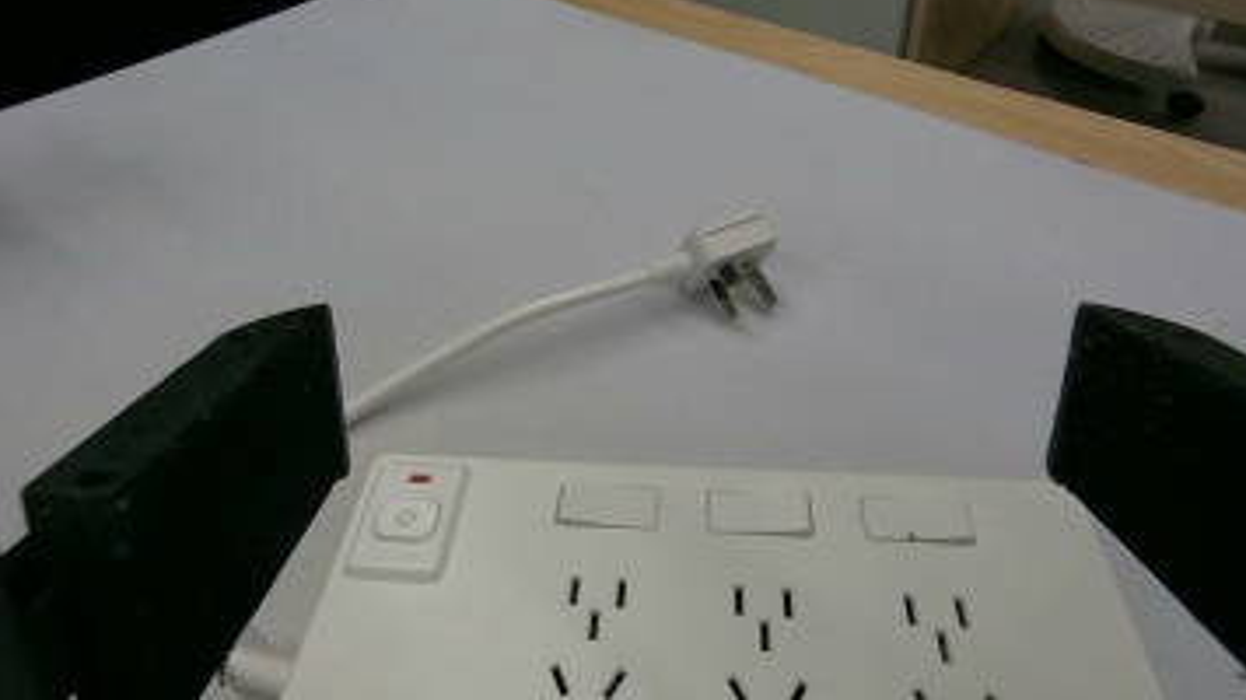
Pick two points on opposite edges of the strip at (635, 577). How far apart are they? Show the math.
Actual size ≈ 21.0 cm
Edges: (330, 577), (1111, 577)
Size in pixels = 1111 - 330 = 781 px
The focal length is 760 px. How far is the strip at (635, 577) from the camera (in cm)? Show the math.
Distance from the camera = focal length × actual size / size in pixels = 760 × 21.0 / 781 = 20.4 cm
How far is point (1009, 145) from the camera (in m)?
0.40
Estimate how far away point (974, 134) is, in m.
0.41
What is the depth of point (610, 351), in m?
0.30
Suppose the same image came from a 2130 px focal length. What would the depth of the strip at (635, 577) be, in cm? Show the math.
Distance from the camera = focal length × actual size / size in pixels = 2130 × 21.0 / 781 = 57.3 cm
